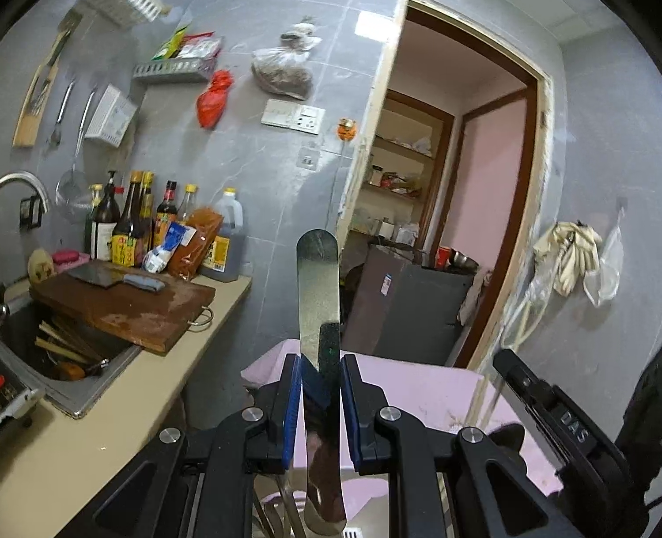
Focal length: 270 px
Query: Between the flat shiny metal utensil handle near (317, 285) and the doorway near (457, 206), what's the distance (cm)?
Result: 193.3 centimeters
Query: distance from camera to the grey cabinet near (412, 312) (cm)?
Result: 127.9 centimeters
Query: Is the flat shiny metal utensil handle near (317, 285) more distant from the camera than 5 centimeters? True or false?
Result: true
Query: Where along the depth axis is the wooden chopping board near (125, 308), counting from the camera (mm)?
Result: 371 millimeters
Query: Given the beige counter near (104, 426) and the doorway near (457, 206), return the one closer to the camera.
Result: the beige counter
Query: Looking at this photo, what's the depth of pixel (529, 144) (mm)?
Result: 851 millimeters
